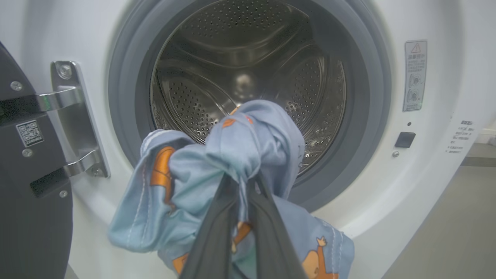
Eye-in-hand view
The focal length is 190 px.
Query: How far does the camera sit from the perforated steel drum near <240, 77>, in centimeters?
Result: roughly 52.6 centimeters
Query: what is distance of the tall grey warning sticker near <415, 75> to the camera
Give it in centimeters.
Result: roughly 21.2 centimeters
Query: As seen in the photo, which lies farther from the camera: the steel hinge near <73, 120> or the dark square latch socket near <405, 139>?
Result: the dark square latch socket
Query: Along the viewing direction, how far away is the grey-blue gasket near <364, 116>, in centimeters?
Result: roughly 23.6 centimeters
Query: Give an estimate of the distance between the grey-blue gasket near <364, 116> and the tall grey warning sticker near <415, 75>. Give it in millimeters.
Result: roughly 69 millimeters
